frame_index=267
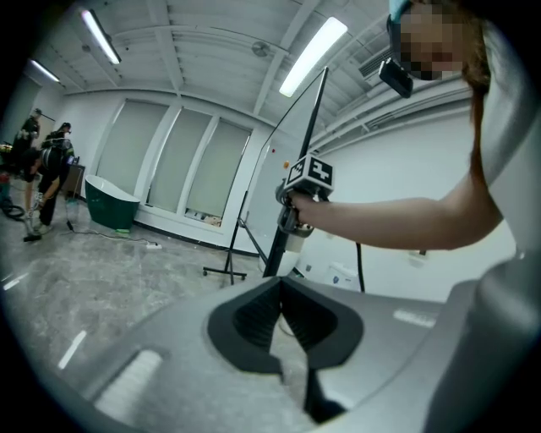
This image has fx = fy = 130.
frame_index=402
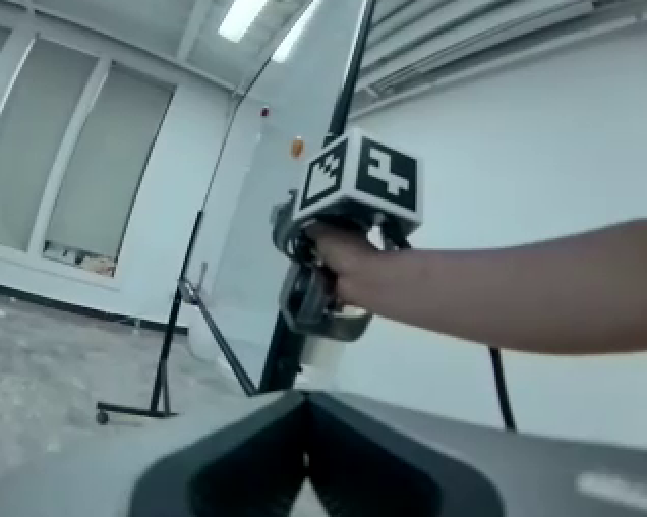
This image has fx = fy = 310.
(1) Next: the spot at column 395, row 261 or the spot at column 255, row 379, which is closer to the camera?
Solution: Of the spot at column 395, row 261 and the spot at column 255, row 379, nearest the camera position is the spot at column 395, row 261.
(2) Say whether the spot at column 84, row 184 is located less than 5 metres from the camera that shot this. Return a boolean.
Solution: True
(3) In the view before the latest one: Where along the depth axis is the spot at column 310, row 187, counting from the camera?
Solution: Along the camera's viewing axis, the spot at column 310, row 187 is 0.23 metres out.
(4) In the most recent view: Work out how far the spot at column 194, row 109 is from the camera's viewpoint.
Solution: Seen from the camera, the spot at column 194, row 109 lies at a depth of 2.69 metres.
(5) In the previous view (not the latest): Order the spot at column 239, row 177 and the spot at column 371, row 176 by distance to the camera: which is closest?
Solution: Of the spot at column 239, row 177 and the spot at column 371, row 176, the camera is closer to the spot at column 371, row 176.
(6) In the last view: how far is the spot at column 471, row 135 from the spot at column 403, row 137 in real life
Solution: Between the spot at column 403, row 137 and the spot at column 471, row 135, the distance is 0.53 metres.
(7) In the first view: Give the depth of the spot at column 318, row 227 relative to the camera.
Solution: The spot at column 318, row 227 appears at a camera distance of 0.23 metres.
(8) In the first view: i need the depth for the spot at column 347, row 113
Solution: By my estimate, the spot at column 347, row 113 is 1.28 metres from the camera.
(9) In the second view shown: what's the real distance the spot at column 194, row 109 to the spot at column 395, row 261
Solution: The distance from the spot at column 194, row 109 to the spot at column 395, row 261 is 3.17 metres.
